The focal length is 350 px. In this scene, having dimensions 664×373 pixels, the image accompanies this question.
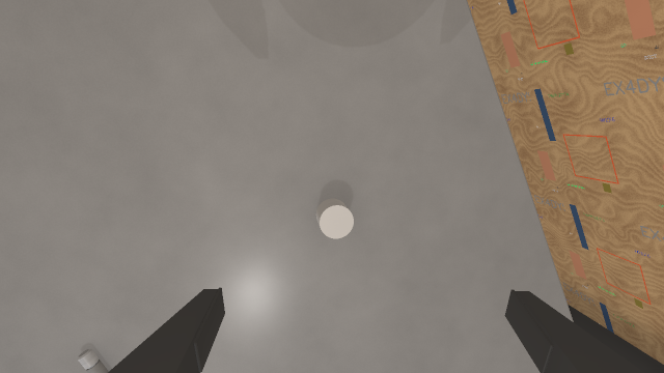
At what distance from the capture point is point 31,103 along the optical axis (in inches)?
7.93

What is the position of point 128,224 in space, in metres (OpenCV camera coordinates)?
(-0.127, 0.024, 0.221)

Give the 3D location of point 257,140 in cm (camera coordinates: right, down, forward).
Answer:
(-4.7, -2.9, 22.4)

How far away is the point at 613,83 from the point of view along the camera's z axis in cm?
31.6

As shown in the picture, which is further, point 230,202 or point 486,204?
point 486,204

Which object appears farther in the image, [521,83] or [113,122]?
[521,83]

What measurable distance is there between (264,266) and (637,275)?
0.418m

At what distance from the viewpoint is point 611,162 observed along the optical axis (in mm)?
358

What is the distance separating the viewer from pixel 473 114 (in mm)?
242

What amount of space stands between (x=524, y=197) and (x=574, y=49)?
0.183 m

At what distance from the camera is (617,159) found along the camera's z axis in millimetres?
349

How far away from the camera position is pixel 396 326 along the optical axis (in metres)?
0.263

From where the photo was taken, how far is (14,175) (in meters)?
0.207

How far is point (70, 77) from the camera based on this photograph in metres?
0.202

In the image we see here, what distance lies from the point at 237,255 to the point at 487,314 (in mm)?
193

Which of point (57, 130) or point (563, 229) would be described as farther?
point (563, 229)

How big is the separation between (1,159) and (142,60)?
99mm
